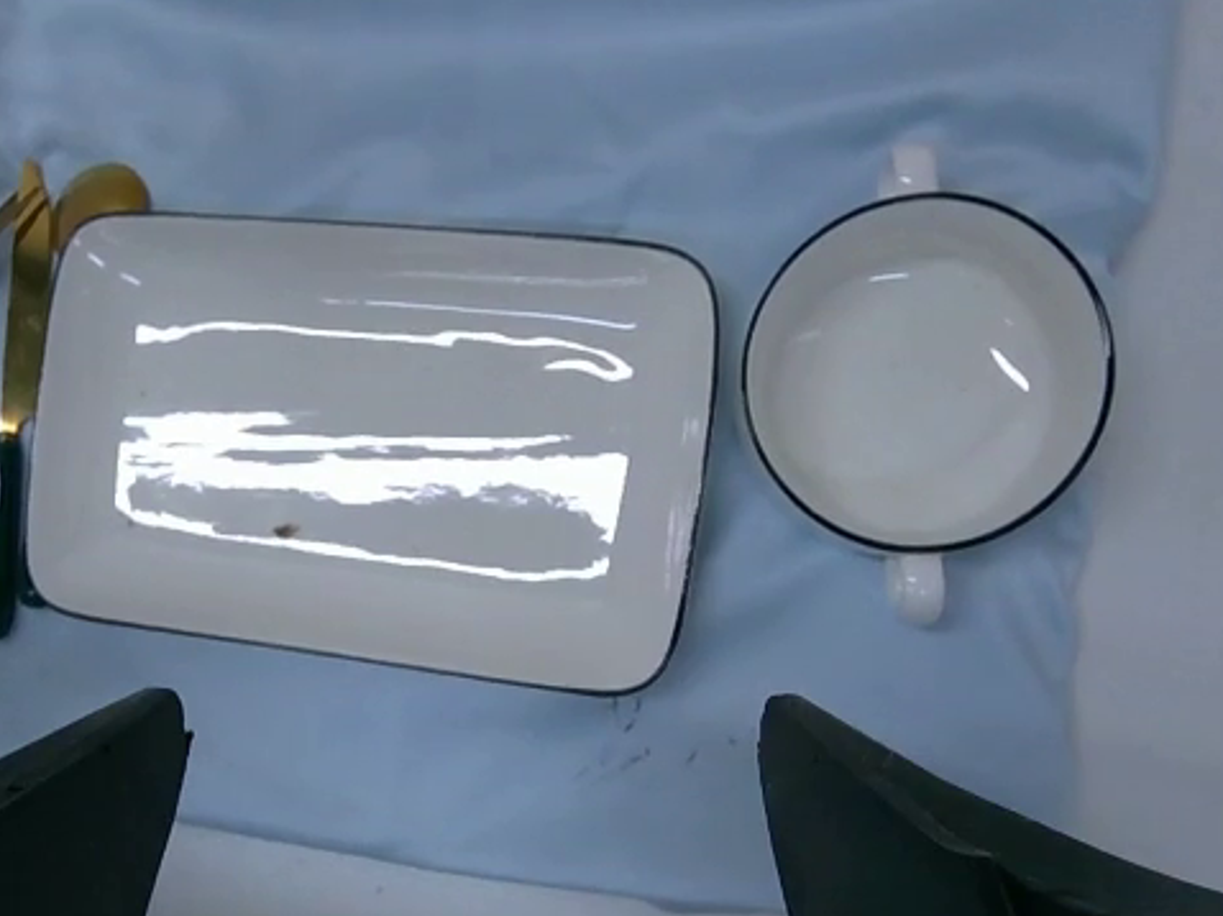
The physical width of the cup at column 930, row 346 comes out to 106 millimeters.
